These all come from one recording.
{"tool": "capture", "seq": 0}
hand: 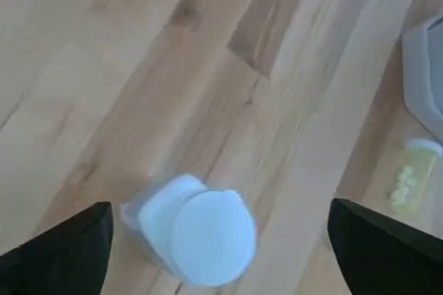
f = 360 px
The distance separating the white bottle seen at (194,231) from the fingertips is 3.8 centimeters.
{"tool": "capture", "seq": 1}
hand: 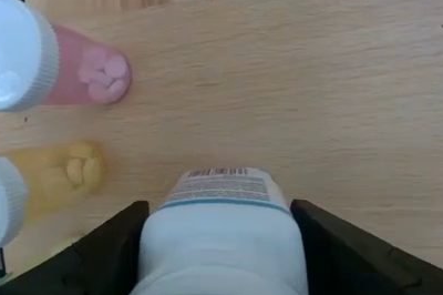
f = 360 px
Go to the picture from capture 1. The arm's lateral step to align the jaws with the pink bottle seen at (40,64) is 4.3 centimeters to the left.
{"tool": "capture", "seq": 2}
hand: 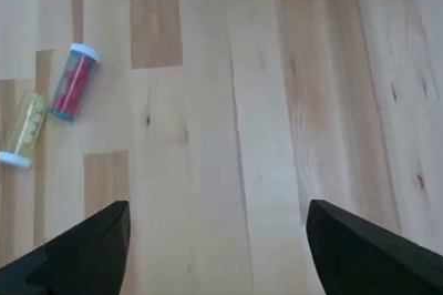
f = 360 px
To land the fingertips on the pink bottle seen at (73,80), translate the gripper 10.7 centimeters to the left, 0.9 centimeters up and 21.2 centimeters forward.
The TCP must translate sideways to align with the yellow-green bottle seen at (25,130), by 14.8 centimeters to the left.
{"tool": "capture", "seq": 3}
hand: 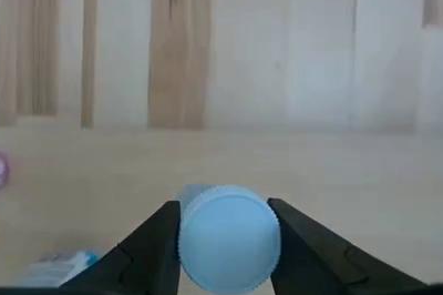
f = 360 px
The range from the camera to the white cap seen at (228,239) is 8.7 centimeters.
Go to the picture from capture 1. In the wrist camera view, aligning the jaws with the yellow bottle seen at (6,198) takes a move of 5.4 centimeters to the left and 1.6 centimeters up.
